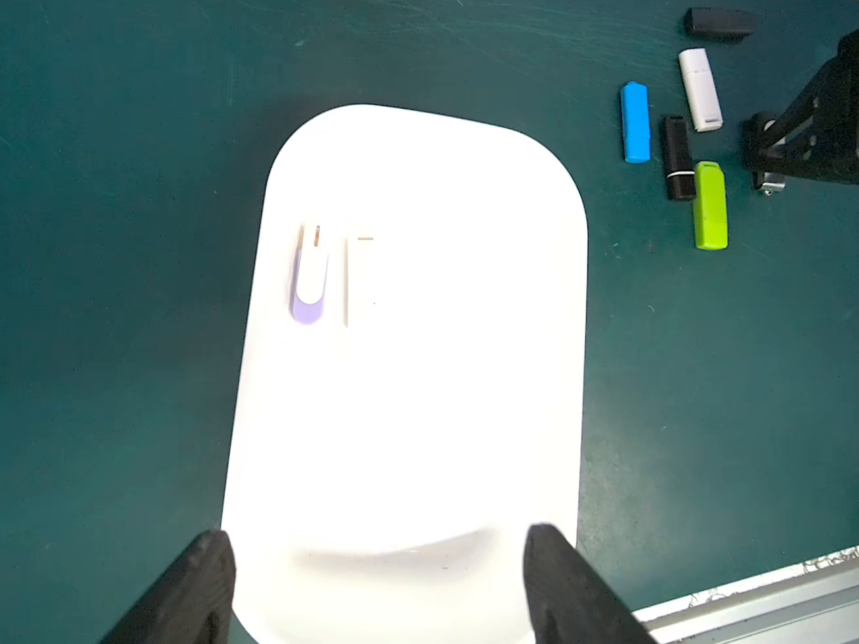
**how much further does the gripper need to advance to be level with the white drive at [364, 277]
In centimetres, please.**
Approx. 17.7 centimetres.

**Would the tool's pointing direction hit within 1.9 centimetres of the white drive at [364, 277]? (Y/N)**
N.

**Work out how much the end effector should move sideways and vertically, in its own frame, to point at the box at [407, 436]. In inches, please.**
Right 0.6 inches, down 4.6 inches.

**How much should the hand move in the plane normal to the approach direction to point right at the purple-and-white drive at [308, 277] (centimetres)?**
Left 4.3 centimetres, down 3.3 centimetres.

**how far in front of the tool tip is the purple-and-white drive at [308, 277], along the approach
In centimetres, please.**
Approx. 16.6 centimetres.

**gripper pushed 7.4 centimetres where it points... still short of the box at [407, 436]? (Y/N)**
Y.

